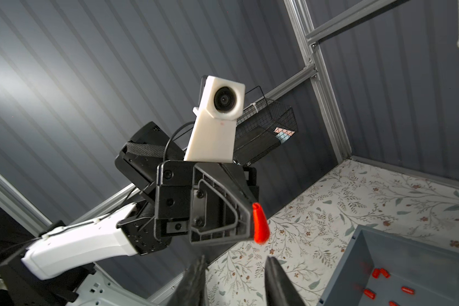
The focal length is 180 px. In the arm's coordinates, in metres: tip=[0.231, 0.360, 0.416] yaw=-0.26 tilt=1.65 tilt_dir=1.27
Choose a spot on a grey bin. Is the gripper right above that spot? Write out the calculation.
Grey bin: at (426, 268)
Going straight down, the gripper lands: below the image
Gap right in the image: about 0.203 m
Gap up in the image: about 0.173 m
Image right, in the arm's axes = (cos(yaw), sin(yaw)) = (cos(-0.26), sin(-0.26)) = (0.966, -0.257)
Image up, in the arm's axes = (-sin(yaw), cos(yaw)) = (0.257, 0.966)
Move = gap right * image right + gap up * image up = 0.203 * (0.966, -0.257) + 0.173 * (0.257, 0.966) = (0.241, 0.115) m
Target = tip + move = (0.231, 0.360) + (0.241, 0.115) = (0.472, 0.475) m
Length of the move = sqrt(0.241^2 + 0.115^2) = 0.267 m
Lined up (within 0.02 m)? 0.267 >= 0.02, so no
